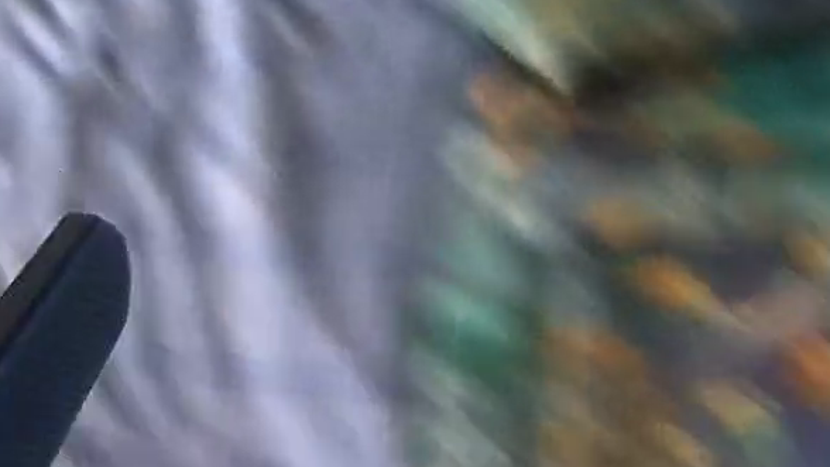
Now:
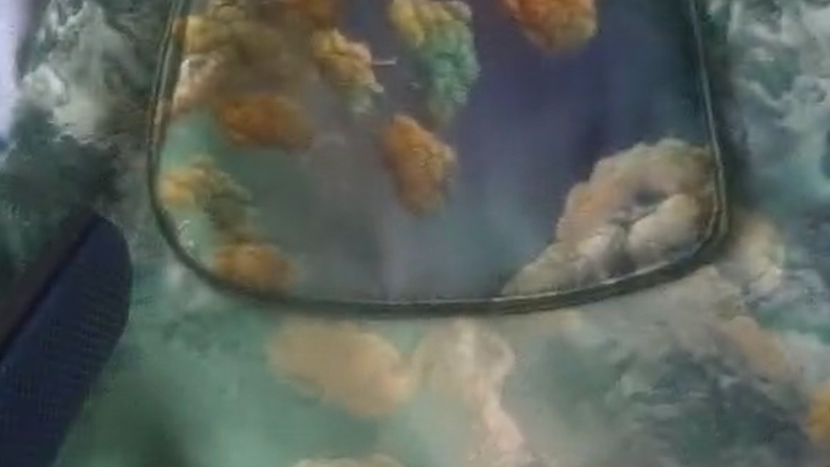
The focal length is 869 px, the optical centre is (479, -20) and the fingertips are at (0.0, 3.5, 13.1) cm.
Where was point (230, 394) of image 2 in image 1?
out of view
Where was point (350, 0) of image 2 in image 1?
[680, 403]
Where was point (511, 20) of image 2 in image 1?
[799, 398]
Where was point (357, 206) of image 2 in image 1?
out of view
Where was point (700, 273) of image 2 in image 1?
out of view
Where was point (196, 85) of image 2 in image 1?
out of view
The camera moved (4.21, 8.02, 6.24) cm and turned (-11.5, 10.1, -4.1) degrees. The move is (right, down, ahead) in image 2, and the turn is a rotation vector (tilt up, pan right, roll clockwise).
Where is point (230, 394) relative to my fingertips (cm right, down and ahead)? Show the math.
In image 1: out of view, so can't triangulate
Estimated depth ≈ 15.9 cm
Right of the camera ≈ -5.1 cm
Down from the camera ≈ 8.5 cm
From the fingertips = (right, down, depth) - fingertips = (-5.1, 8.5, 15.9) - (0.0, 3.5, 13.1) = (-5.1, 5.0, 2.8) cm
Between the fingers? no
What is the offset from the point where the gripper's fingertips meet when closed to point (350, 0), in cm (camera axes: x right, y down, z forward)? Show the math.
In image 1: (680, 403)
Lens distortion: too large to triangulate
Estimated depth ≈ 21.6 cm
Right of the camera = (x - centre x) × depth / focal length = (350 - 479) × 21.6 / 869 = -3.2 cm
Down from the camera = (y - centre y) × depth / focal length = (0 - (-20)) × 21.6 / 869 = 0.5 cm
From the fingertips = (right, down, depth) - fingertips = (-3.2, 0.5, 21.6) - (0.0, 3.5, 13.1) = (-3.2, -3.0, 8.5) cm
Between the fingers? no
